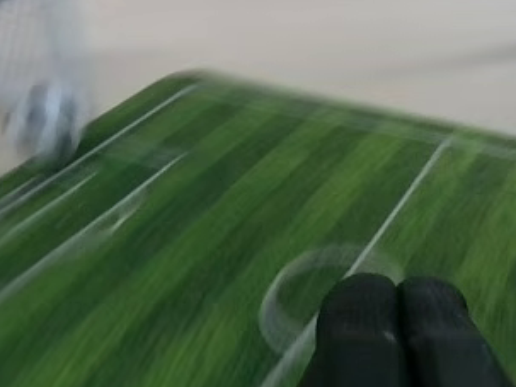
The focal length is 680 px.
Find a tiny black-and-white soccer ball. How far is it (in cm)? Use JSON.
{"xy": [43, 127], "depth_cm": 20.7}
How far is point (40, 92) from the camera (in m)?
0.212
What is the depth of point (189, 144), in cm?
22.1
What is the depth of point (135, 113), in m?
0.239
